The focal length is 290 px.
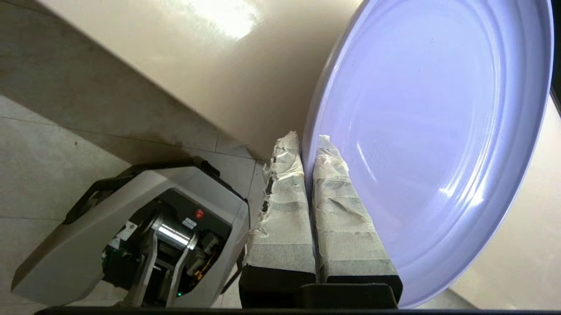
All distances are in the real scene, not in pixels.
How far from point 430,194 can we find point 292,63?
5.33 inches

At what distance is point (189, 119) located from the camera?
3.457 ft

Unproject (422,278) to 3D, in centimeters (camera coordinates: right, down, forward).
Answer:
(8.9, 7.4, 18.0)

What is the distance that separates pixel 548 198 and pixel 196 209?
828mm

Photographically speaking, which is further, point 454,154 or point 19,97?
point 19,97

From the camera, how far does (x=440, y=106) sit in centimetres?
17.6

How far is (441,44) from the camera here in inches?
6.39

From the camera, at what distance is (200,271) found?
0.99m

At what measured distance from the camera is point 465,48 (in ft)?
0.55

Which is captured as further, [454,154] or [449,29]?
[454,154]

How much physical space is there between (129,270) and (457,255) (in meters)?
1.04

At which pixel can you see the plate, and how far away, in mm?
(430, 131), 178 mm

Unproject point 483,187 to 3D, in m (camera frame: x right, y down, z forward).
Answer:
(0.137, 0.018, 0.194)

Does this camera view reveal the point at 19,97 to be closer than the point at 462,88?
No

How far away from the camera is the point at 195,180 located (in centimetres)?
87.9

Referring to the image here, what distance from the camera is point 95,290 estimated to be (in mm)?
1048

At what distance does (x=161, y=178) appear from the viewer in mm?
835

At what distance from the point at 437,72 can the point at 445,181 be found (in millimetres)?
73
